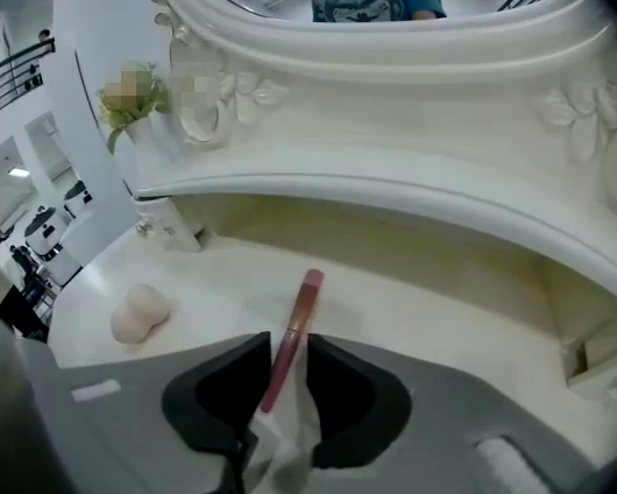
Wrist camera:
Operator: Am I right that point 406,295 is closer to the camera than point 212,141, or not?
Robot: Yep
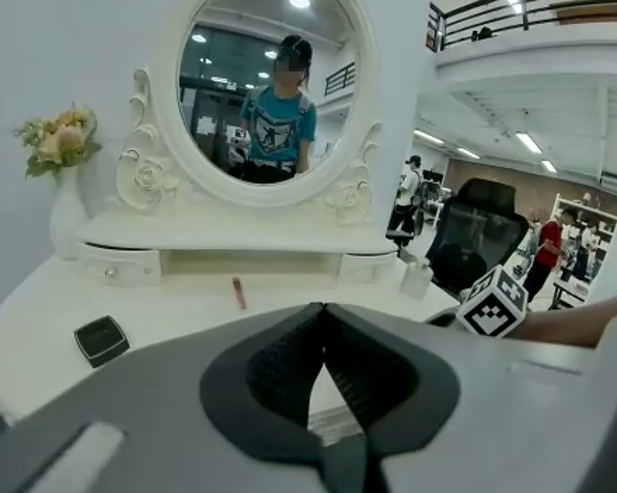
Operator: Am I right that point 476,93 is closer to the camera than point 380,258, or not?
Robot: Nope
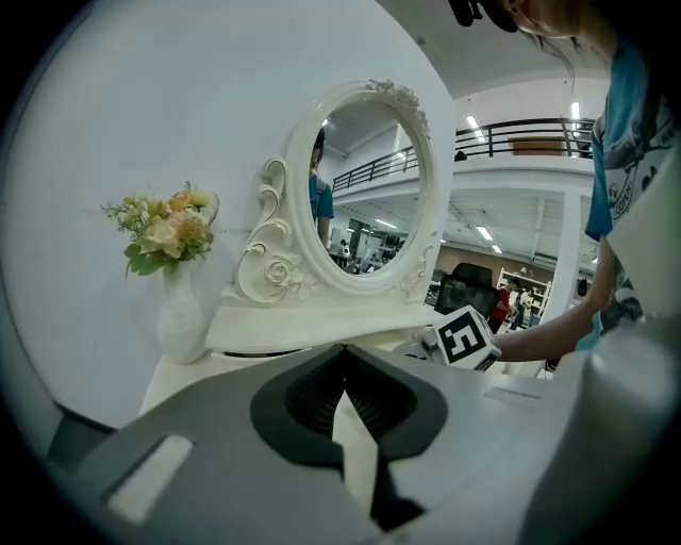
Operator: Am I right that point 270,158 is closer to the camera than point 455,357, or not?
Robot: Nope
